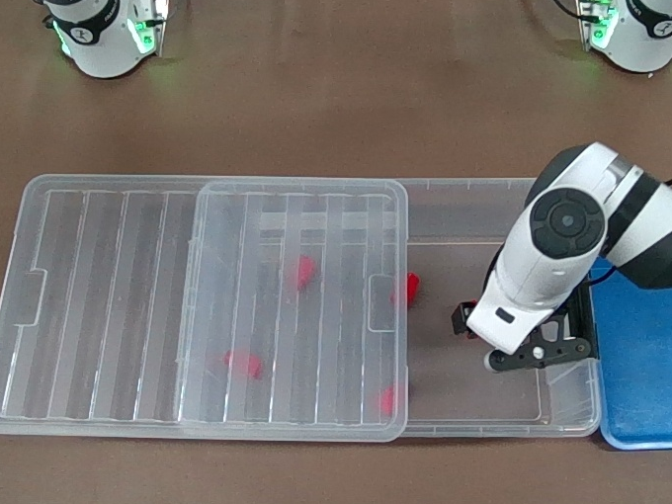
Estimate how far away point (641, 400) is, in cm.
105.7
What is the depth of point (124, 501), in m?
1.02
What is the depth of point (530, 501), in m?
1.01
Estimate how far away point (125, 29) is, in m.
1.24
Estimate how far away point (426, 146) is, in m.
1.24
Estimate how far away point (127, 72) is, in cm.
129.7
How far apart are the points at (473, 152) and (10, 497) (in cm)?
100.0
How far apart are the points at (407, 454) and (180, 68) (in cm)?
88.7
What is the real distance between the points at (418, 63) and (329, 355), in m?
0.68
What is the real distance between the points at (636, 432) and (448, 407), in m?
0.31
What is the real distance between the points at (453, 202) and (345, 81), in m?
0.34
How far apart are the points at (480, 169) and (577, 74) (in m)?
0.30
